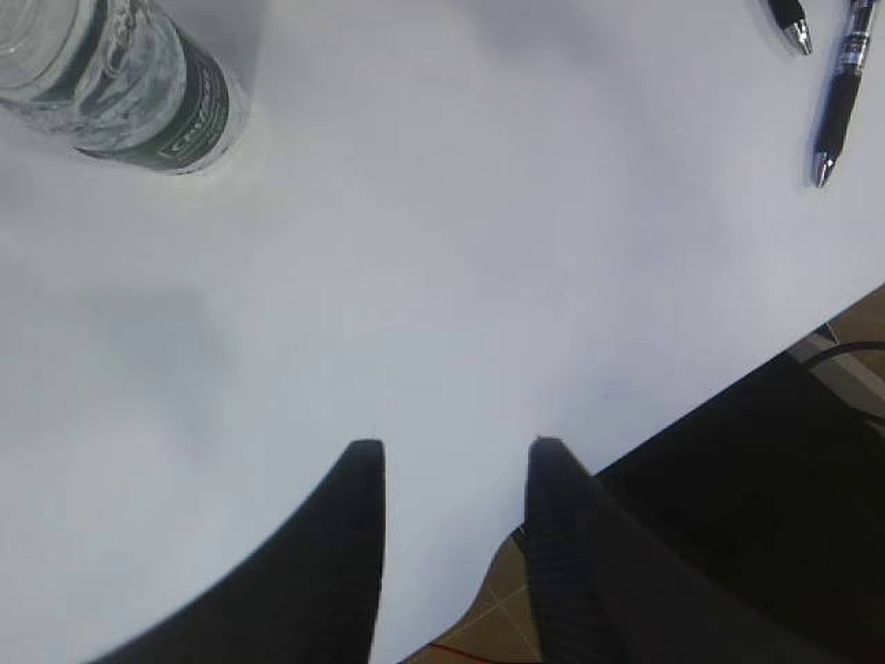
Query: My camera shows the bottle at pixel (x=103, y=75); should I move up or down in this frame to point straight at it?
Result: To face the bottle at pixel (x=103, y=75) head-on, the arm should shift in its camera frame up.
Query: On which side, left or right, of the fingers is the bottle at pixel (x=103, y=75)?
Result: Measured against the claw, the bottle at pixel (x=103, y=75) lies left.
Query: How much does the wrist need to advance for the fingertips to be even with the bottle at pixel (x=103, y=75)? Roughly is fine.
Result: Along the tool axis, the bottle at pixel (x=103, y=75) sits beyond the tool tip by 12 centimetres.
